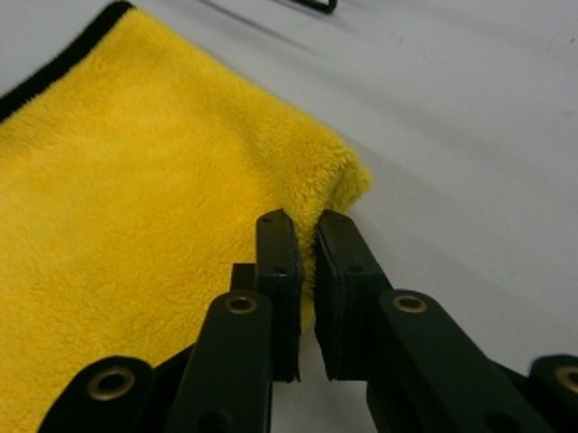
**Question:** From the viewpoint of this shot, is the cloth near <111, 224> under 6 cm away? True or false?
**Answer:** false

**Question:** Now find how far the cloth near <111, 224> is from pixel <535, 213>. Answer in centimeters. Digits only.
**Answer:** 14.3

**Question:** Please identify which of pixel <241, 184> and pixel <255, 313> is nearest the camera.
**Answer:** pixel <255, 313>

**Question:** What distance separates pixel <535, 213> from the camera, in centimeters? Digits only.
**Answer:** 13.2

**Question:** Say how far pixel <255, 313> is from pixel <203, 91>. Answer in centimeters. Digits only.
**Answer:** 12.6

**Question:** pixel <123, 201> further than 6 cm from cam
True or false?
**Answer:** true

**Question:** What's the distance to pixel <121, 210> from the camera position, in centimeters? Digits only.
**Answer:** 13.8

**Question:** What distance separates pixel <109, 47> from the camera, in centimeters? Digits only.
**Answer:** 19.0

